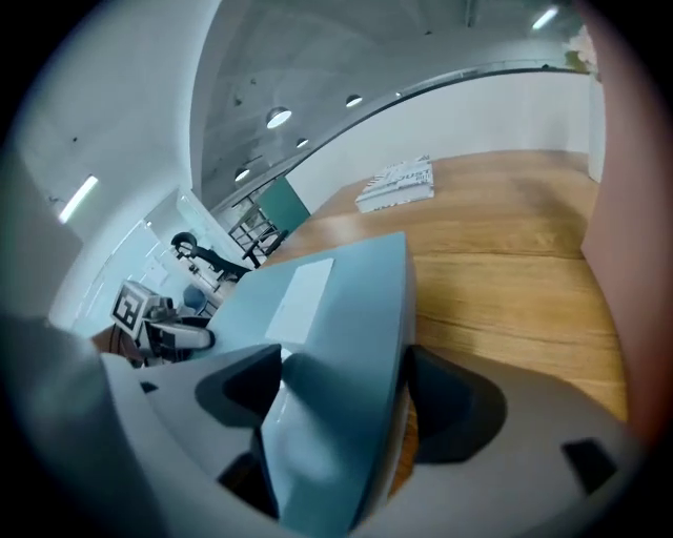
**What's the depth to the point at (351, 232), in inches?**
about 12.8 in

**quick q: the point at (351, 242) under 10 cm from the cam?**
no

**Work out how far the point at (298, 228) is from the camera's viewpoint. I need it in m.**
about 0.558 m

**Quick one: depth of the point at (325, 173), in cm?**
about 71.5 cm

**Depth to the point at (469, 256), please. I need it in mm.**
about 151 mm

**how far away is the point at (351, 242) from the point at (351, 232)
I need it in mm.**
about 38 mm

